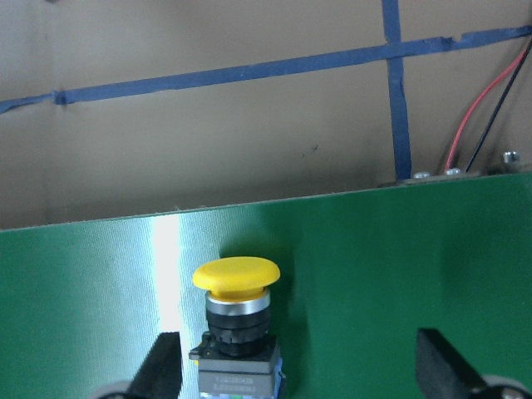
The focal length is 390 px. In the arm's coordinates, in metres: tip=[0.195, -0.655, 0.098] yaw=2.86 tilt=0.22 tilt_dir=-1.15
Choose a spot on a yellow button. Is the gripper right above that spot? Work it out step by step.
Yellow button: at (237, 278)
Spot straight below the gripper: (301, 320)
Error right in the image ≈ -0.026 m
Error up in the image ≈ 0.024 m
Image right, in the arm's axes = (cos(yaw), sin(yaw)) = (cos(2.86), sin(2.86)) = (-0.961, 0.278)
Image up, in the arm's axes = (-sin(yaw), cos(yaw)) = (-0.278, -0.961)
Move = error right * image right + error up * image up = -0.026 * (-0.961, 0.278) + 0.024 * (-0.278, -0.961) = (0.018, -0.030) m
New position = tip + move = (0.195, -0.655) + (0.018, -0.030) = (0.213, -0.685) m
Distance to move = sqrt(0.018^2 + (-0.030)^2) = 0.035 m
Lined up (within 0.02 m)? 0.035 >= 0.02, so no
